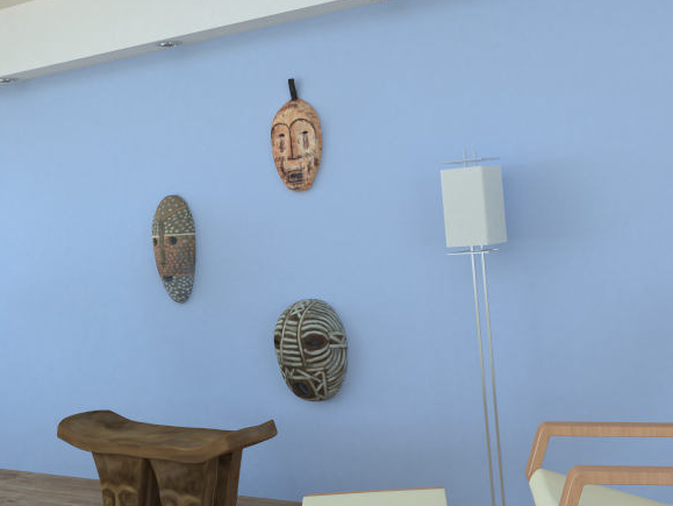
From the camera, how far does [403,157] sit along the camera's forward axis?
4.37 m

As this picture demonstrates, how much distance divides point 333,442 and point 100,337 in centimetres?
151

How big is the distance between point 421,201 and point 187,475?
148cm

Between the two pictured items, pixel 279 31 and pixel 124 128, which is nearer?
pixel 279 31

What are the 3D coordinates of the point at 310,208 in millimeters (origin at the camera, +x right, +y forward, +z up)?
(-116, 4650, 200)

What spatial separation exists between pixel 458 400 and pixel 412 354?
0.28 m

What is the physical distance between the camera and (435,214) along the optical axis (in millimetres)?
4314

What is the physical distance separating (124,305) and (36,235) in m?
0.75

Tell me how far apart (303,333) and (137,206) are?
1.27 metres

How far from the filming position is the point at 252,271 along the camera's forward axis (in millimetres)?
4858

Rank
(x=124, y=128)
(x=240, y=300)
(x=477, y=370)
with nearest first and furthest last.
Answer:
(x=477, y=370) → (x=240, y=300) → (x=124, y=128)

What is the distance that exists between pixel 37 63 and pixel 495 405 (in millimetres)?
2933

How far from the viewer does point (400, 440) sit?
14.7 feet

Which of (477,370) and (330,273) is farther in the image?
(330,273)

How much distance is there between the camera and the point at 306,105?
4599 millimetres

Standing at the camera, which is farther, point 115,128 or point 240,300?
point 115,128

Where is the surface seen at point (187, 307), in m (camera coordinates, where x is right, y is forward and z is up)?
(-0.74, 5.10, -0.27)

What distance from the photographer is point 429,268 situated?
14.3 ft

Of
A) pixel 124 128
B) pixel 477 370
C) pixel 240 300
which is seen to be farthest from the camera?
pixel 124 128

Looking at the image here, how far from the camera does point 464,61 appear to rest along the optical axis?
4.19 meters

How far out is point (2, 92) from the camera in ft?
18.8

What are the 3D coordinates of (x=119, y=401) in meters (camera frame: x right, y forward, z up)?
(-1.14, 5.41, -0.78)

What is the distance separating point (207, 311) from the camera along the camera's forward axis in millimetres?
5031
